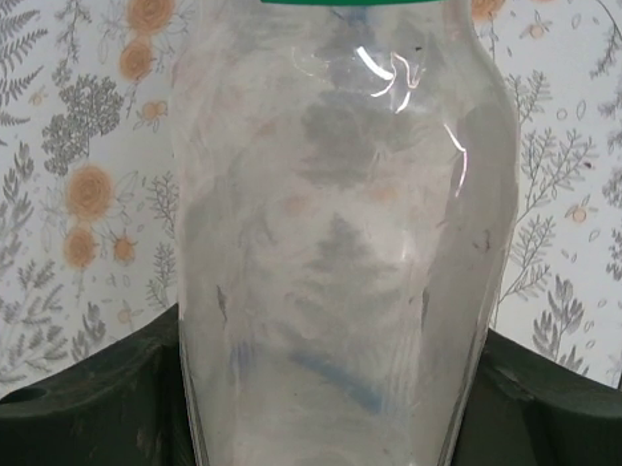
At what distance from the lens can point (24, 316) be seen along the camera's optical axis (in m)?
0.40

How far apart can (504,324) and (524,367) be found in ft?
0.79

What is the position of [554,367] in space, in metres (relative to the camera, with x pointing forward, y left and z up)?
(0.088, -0.042, -0.023)

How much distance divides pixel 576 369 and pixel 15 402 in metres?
0.31

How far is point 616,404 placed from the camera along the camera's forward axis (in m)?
0.07

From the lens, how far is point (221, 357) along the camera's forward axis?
0.09 metres

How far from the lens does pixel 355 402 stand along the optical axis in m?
0.09

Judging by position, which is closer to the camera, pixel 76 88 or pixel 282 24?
pixel 282 24

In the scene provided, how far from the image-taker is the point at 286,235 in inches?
2.93

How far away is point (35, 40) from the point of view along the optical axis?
41.9cm

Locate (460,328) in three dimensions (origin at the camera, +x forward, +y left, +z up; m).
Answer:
(0.087, -0.025, -0.016)

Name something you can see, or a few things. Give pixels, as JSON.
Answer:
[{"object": "clear bottle", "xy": [343, 246]}]

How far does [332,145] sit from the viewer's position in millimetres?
69

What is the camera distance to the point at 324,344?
0.08 meters

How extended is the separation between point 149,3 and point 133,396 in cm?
38.5

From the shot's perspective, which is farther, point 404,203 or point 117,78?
point 117,78

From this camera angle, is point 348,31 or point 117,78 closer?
point 348,31
